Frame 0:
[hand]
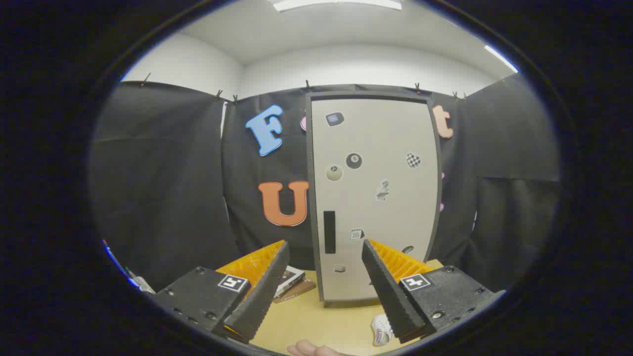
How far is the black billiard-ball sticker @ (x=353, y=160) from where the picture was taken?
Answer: 33.7 centimeters
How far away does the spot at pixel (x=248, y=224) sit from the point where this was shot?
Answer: 90.6 centimeters
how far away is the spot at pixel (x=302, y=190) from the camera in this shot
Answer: 87.0 centimeters
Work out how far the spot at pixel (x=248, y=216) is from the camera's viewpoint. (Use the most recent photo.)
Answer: 90.9 centimeters
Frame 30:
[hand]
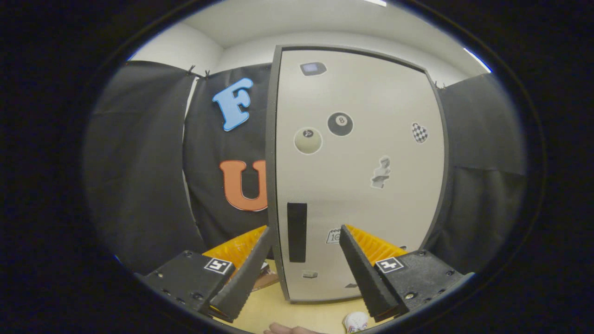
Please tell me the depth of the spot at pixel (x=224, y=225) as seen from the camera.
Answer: 69.9 centimeters
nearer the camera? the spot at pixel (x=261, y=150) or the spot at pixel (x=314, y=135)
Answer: The spot at pixel (x=314, y=135)
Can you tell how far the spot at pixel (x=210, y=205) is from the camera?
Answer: 69.6 centimeters
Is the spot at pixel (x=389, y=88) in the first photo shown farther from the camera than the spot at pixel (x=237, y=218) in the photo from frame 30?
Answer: Yes
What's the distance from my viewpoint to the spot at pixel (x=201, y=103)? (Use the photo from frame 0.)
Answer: 70.7 centimeters
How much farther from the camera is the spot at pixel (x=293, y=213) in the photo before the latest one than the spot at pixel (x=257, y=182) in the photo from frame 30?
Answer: 19.3 centimeters
